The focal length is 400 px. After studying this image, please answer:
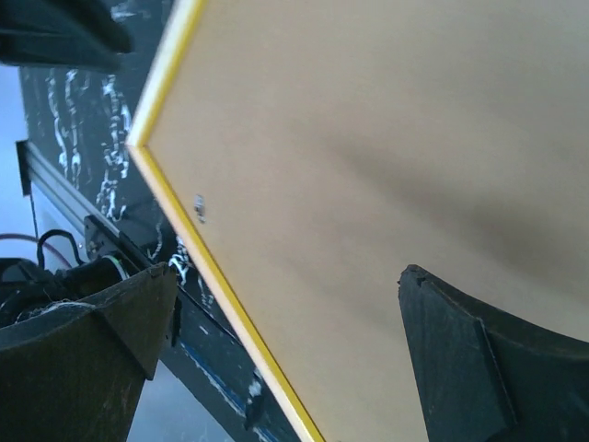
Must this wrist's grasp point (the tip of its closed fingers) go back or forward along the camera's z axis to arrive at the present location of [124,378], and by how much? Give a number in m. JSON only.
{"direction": "back", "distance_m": 0.043}

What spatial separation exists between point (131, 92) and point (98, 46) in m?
0.092

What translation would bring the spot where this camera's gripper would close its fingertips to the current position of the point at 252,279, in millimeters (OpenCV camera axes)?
(-27, 25, 150)

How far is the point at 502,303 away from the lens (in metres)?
0.185

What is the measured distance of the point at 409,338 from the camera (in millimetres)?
133

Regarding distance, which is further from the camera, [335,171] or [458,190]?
[335,171]

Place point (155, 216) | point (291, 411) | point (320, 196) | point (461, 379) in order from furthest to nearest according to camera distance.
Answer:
point (155, 216), point (291, 411), point (320, 196), point (461, 379)

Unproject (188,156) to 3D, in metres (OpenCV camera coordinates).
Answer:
(-0.083, -0.051, 0.315)

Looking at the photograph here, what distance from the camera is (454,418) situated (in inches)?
3.73

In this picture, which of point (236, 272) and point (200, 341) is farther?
point (200, 341)

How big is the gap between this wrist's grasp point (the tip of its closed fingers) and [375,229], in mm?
85

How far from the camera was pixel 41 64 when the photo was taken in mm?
276

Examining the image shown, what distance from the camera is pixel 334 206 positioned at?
0.231 m

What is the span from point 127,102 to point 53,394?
346 millimetres

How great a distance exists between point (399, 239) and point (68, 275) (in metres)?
0.369

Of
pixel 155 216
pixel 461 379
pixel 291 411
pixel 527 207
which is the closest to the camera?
pixel 461 379

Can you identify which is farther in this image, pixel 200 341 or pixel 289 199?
pixel 200 341

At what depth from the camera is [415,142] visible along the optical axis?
0.629 ft

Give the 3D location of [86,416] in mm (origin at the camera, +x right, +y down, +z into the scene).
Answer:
(-46, 43, 88)

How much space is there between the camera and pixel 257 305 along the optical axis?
0.304 metres

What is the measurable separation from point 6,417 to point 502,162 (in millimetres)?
182

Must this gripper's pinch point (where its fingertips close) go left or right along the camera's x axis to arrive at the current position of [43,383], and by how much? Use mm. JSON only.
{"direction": "left", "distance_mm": 43}

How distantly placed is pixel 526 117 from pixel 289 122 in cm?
12.6

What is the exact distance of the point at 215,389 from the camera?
40.5 cm

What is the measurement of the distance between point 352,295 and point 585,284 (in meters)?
0.118

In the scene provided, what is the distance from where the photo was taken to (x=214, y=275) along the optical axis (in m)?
0.320

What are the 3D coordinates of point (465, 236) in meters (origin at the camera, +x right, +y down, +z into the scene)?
(0.082, 0.007, 0.189)
